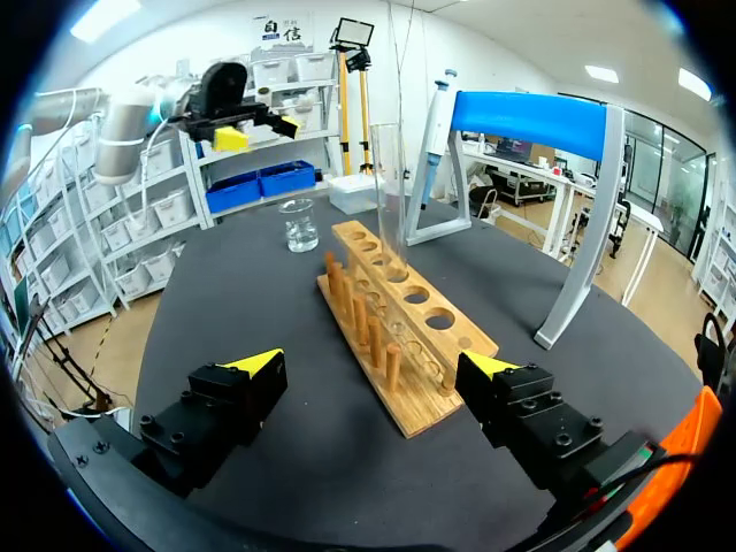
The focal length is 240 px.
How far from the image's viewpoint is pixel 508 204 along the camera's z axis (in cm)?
285.5

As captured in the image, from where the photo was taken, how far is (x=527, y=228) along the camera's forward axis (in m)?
2.26

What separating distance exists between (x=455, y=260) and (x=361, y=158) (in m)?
2.22

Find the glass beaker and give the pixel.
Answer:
(299, 224)

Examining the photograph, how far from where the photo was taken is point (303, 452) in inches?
5.97

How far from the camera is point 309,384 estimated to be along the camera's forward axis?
0.21 meters

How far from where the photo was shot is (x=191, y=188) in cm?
132.6

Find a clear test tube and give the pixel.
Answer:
[386,183]

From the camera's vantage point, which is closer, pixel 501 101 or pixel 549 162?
pixel 501 101

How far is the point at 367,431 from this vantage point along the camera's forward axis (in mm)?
170

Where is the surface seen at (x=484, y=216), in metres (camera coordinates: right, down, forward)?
(0.865, -0.397, 1.706)

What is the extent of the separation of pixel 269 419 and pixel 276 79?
1.94 m

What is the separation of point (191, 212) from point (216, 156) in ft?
1.65

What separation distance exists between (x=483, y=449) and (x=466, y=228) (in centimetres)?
41.9

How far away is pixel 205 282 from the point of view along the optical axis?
366 mm

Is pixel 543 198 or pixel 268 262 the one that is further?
pixel 543 198

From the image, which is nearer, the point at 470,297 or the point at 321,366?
the point at 321,366

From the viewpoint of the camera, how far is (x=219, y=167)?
5.737ft

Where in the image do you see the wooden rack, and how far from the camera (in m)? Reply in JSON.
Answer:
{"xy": [397, 329], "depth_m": 0.249}

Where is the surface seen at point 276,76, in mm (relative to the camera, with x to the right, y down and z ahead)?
(-694, -1383, 1239)

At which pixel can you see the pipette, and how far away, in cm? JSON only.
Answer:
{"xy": [430, 128], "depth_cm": 30.4}
